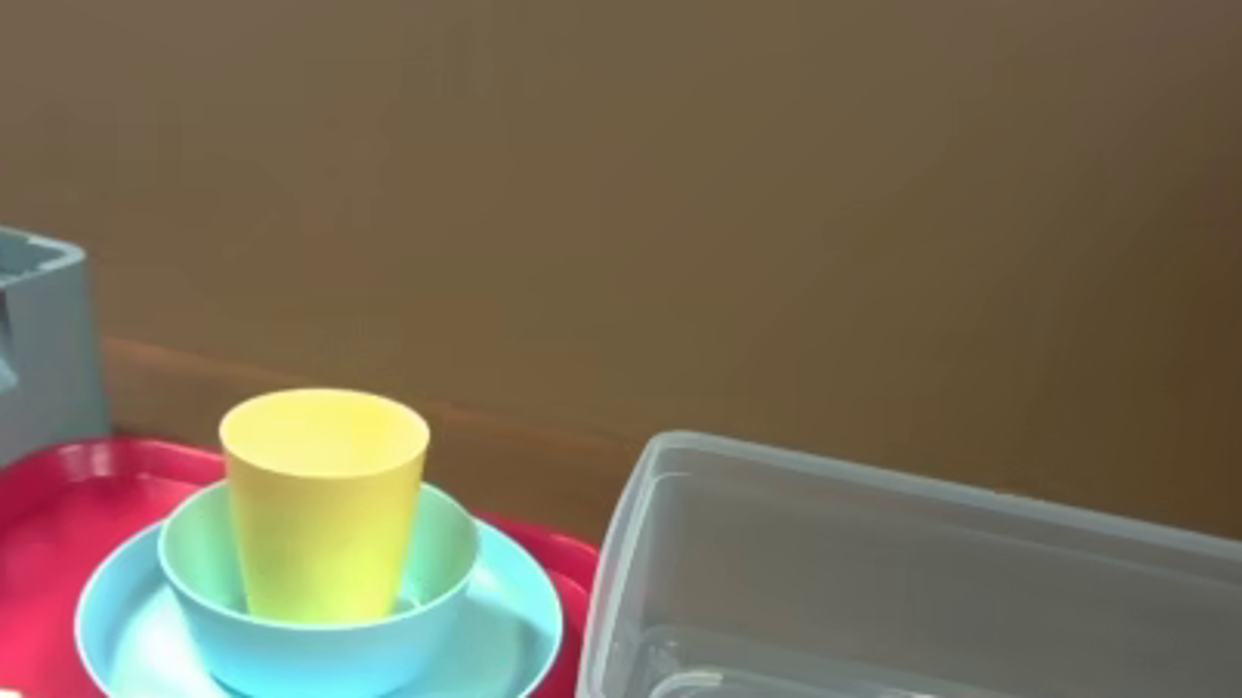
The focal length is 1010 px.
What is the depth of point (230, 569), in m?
0.384
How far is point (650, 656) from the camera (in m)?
0.417
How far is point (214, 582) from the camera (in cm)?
37.8
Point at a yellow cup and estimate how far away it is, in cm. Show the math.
Position in the image: (322, 446)
Edges: (233, 506), (415, 506)
Apparent size = 415 − 233 = 182 px
True size ≈ 6.3 cm
Depth = focal length × true size / apparent size = 1010 × 6.3 / 182 = 35.0 cm
